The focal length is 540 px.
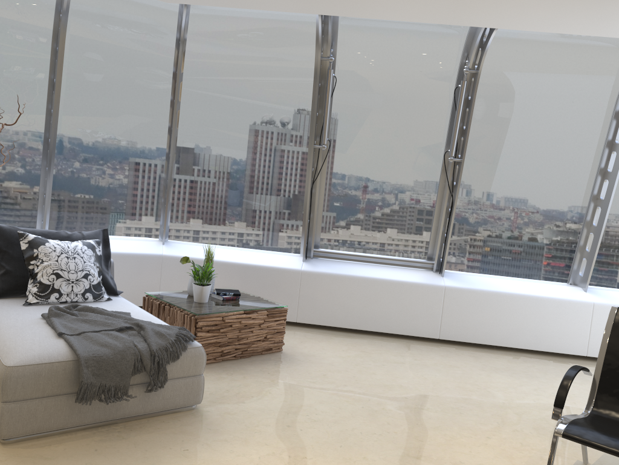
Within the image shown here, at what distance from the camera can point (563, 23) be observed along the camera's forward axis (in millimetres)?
4030

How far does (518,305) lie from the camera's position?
18.5ft

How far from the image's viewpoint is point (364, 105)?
18.6ft

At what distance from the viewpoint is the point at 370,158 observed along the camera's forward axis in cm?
585

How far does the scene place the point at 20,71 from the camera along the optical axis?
202 inches

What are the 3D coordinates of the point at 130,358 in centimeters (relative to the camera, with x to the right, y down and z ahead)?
(-101, 71, 304)

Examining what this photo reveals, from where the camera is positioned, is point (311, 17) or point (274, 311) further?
point (311, 17)

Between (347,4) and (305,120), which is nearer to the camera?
(347,4)

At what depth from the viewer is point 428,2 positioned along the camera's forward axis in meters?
3.87

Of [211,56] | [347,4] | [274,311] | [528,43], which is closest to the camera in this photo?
[347,4]

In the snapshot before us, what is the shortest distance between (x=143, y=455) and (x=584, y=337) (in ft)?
15.4

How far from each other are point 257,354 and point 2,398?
2263 millimetres

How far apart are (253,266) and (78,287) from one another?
7.01 feet

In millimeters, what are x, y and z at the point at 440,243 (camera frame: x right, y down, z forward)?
(1478, 119, 6055)

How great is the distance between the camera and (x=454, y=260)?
20.2 feet

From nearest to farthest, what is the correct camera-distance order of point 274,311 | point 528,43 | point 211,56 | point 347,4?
1. point 347,4
2. point 274,311
3. point 528,43
4. point 211,56

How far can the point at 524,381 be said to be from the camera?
15.5ft

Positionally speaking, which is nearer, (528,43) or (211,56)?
(528,43)

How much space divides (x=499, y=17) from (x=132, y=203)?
13.8 feet

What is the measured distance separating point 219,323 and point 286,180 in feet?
7.18

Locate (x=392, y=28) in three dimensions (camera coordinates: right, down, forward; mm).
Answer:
(798, -1968, 5187)

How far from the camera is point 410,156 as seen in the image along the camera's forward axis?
19.0ft

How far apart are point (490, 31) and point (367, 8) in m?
1.36
